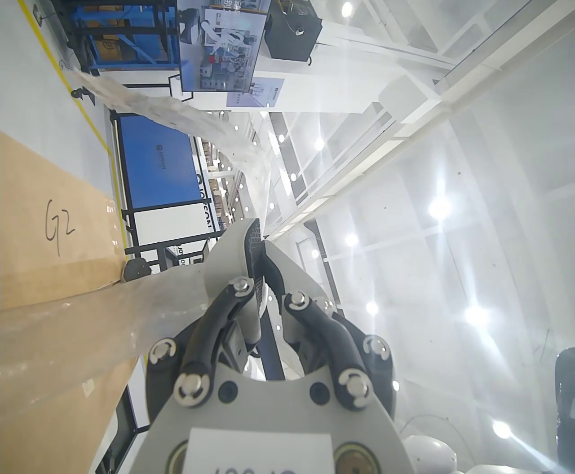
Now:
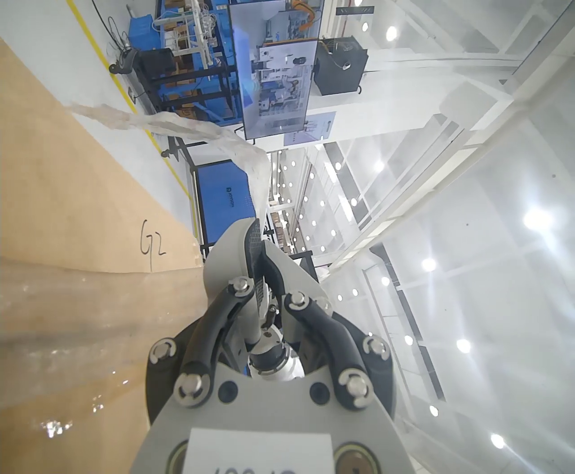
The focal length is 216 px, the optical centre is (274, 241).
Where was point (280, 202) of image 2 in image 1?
[220, 168]
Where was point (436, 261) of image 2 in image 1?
[358, 238]
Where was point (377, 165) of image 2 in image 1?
[318, 143]
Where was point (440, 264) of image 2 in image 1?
[360, 240]
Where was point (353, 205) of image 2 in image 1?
[292, 180]
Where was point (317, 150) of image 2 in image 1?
[262, 118]
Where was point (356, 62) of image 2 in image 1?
[310, 30]
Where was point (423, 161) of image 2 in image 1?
[357, 146]
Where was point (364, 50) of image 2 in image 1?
[319, 19]
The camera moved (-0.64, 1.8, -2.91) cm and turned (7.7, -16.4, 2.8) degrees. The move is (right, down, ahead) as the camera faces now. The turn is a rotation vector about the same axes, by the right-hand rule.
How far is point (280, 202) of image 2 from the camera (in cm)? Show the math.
Same point in image 1: (220, 168)
Lens distortion: small
Corrected for the turn = (220, 168) rotated by (-7.7, 16.4, -2.8) degrees = (281, 202)
Parallax in x = 281 − 280 = 1 px, too small to triangulate
Estimated depth ≈ 621.8 cm
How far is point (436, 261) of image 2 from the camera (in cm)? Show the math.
Same point in image 1: (358, 238)
Lens distortion: small
Corrected for the turn = (358, 238) rotated by (-7.7, 16.4, -2.8) degrees = (442, 263)
Parallax in x = 442 − 436 = 6 px, too small to triangulate
Estimated depth ≈ 445.3 cm
